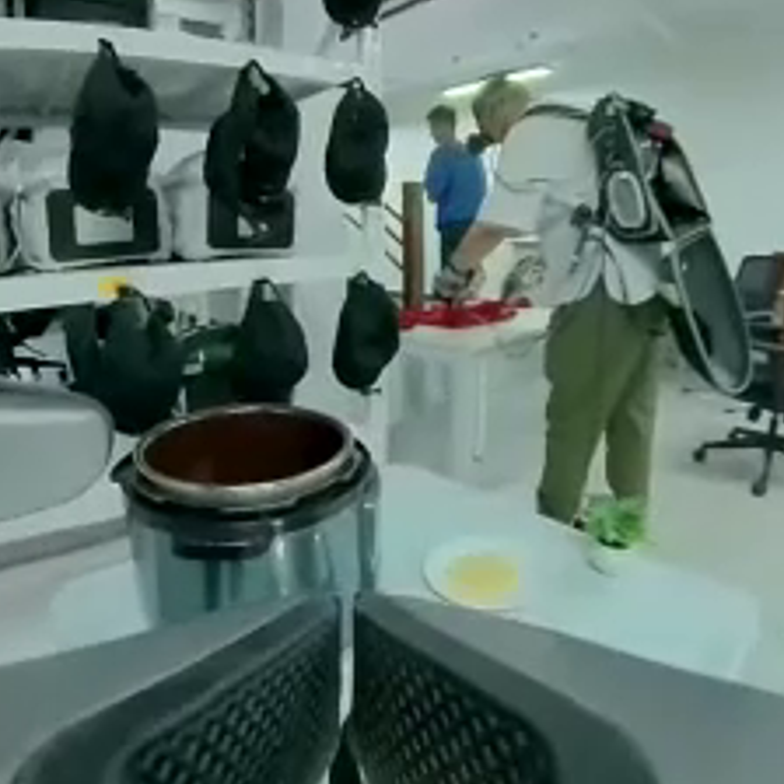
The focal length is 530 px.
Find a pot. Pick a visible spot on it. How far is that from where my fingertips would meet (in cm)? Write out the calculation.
Where the fingertips would meet: pixel (307, 583), depth ~ 10.7 cm
Pot: pixel (246, 505), depth ~ 41.8 cm
Ahead = object depth - fingertip depth = 41.8 - 10.7 = 31.1 cm
Right of the fingertips ~ -7.0 cm
Down from the fingertips ~ 8.7 cm
Total distance = sqrt(ahead**2 + right**2 + down**2) = sqrt(31.1**2 + (-7.0)**2 + 8.7**2) = 33.0 cm
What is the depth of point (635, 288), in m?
1.28
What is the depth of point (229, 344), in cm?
120.8
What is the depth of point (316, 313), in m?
1.41
